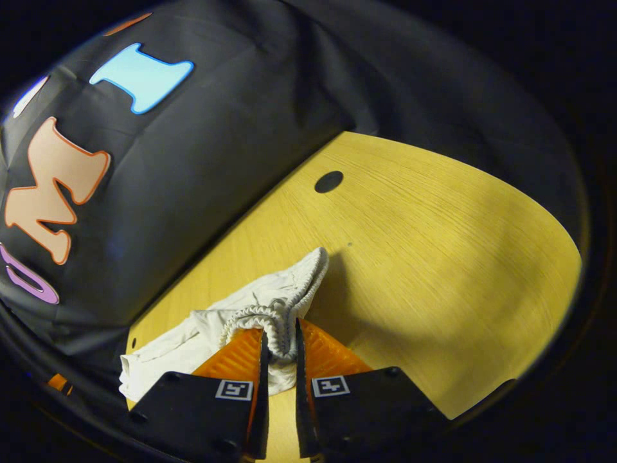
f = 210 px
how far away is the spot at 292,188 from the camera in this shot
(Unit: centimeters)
39.0 centimeters or so.
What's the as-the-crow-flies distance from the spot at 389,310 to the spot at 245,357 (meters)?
My estimate is 0.129 meters.
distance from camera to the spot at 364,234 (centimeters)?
I'd say 23.1 centimeters.
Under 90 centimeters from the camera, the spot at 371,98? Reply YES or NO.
YES.
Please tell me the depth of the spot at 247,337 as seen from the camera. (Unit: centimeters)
It's about 10.5 centimeters away.
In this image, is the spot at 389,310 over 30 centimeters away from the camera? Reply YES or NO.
NO.
